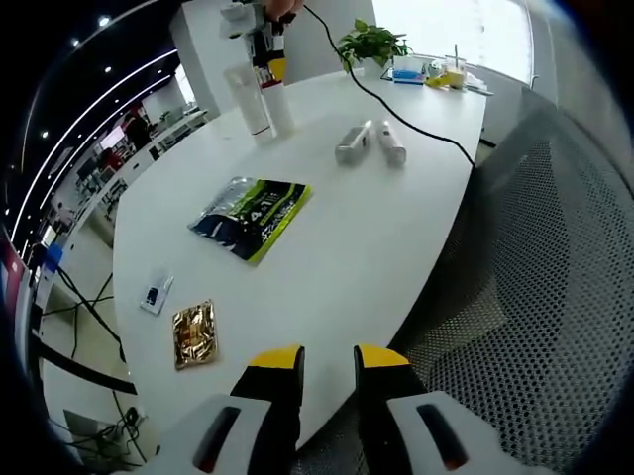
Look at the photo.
Now find how far the surface at (235, 195) is from the surface at (179, 344).
A) 39cm B) 21cm C) 71cm
B)
Depth reading at the surface at (479, 237)?
A) 17cm B) 36cm C) 8cm D) 4cm
A)
What's the distance to the surface at (235, 166) from the camera position?
A) 51cm B) 35cm C) 75cm D) 109cm
B)
Which is further into the scene, the surface at (288, 138) or the surface at (393, 196)?
A) the surface at (288, 138) B) the surface at (393, 196)
A)
